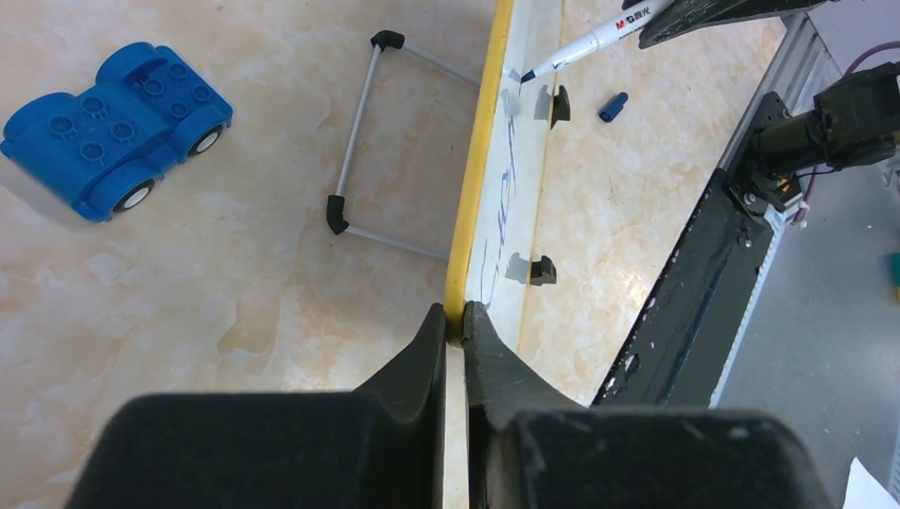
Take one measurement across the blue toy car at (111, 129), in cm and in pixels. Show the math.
Actual size ≈ 9.3 cm
Opposite edges: (43, 184), (190, 68)
Apparent size = √((190 - 43)² + (184 - 68)²) = 187 px
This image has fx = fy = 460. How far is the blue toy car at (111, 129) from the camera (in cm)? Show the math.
Depth = focal length · actual size / apparent size = 460 · 9.3 / 187 = 22.9 cm
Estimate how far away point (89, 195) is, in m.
0.220
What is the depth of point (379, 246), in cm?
31.3
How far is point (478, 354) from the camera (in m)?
0.101
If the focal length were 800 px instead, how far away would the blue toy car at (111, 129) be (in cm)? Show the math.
Depth = focal length · actual size / apparent size = 800 · 9.3 / 187 = 39.8 cm
